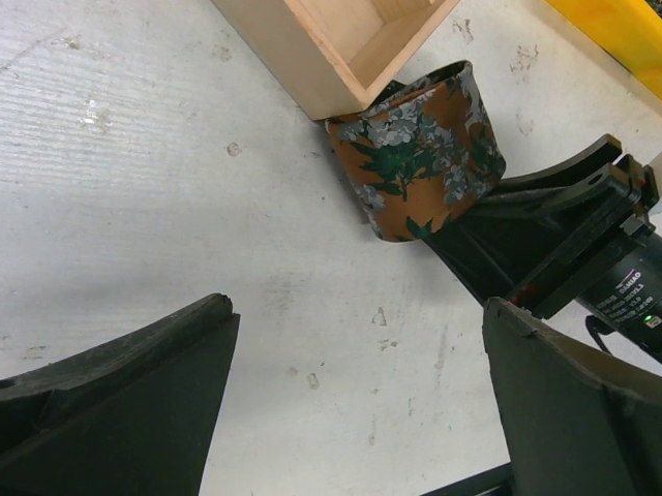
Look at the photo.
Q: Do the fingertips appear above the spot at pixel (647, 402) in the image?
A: yes
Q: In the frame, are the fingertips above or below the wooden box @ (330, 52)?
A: below
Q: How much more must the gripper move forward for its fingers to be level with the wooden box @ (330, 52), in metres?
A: 0.109 metres
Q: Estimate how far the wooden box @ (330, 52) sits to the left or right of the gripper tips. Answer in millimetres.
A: left: 14 millimetres
